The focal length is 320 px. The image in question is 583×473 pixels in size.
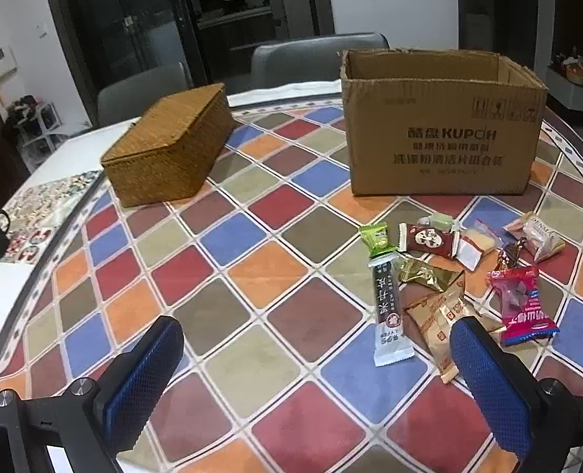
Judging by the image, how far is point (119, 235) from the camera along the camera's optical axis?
44.5 cm

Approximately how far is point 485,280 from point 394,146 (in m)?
0.17

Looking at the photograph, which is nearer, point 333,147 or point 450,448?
point 450,448

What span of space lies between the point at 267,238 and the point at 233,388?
0.591 feet

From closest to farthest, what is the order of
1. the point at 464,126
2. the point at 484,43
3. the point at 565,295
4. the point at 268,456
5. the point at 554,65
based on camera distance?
the point at 268,456 → the point at 565,295 → the point at 464,126 → the point at 554,65 → the point at 484,43

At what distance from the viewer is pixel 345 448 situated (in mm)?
202

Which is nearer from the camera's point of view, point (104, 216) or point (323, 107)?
point (104, 216)

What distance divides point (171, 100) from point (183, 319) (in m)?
0.46

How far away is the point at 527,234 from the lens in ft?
0.90

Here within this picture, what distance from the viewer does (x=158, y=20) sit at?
1.37 meters

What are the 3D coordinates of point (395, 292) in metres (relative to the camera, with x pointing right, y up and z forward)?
(0.093, -0.051, 0.278)

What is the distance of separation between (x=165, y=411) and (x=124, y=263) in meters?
0.23

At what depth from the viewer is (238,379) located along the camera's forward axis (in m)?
0.26

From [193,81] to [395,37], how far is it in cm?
109.3

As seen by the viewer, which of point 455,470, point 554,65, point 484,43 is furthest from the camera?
point 484,43

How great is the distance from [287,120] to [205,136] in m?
0.18

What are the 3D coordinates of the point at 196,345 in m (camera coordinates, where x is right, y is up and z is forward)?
(-0.093, -0.105, 0.292)

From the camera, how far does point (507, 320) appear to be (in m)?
0.23

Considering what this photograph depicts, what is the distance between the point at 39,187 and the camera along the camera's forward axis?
0.71 m

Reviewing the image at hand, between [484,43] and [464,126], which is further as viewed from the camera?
[484,43]

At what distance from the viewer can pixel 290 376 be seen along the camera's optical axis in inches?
10.03

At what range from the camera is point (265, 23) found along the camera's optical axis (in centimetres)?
289.7

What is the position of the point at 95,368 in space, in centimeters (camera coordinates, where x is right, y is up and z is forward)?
(-21.8, -14.5, 28.7)
